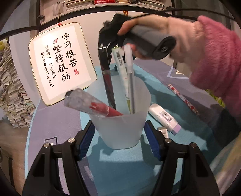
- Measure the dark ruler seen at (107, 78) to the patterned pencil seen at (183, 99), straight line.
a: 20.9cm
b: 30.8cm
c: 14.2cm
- a
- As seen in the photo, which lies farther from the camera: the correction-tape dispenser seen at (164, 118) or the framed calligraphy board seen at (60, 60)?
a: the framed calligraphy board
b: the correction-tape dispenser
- a
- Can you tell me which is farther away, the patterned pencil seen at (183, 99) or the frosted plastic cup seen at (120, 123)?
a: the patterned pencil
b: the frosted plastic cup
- a
